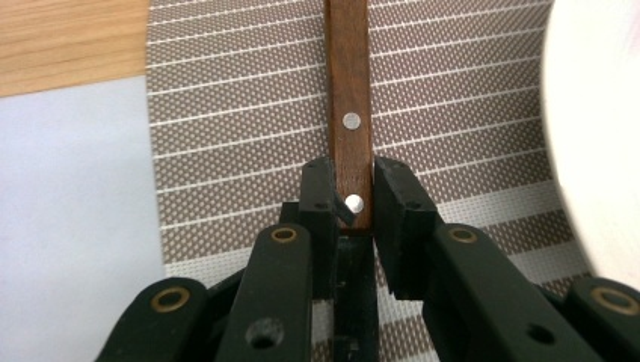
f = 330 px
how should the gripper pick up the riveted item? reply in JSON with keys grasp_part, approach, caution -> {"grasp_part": "wooden handle", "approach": "close the jaws across its narrow width, one on each side", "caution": "the far end is out of view and could be sharp, so keep it clear of people and lift slowly"}
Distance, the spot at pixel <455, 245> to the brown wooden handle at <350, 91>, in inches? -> Best guess: 2.3 inches.
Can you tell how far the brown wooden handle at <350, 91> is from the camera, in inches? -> About 4.1 inches from the camera.
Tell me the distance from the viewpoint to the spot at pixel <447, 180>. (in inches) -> The spot at pixel <447, 180> sits about 4.7 inches away.
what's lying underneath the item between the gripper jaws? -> a striped woven mat
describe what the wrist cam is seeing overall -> A black gripper reaches in from the bottom, with its jaws on either side of a brown wooden handle that has silver rivets. The handle is over a woven mat with pale stripes. There's a pale, round-edged item on the right, a flat whitish surface on the left and some light wood at the top left.
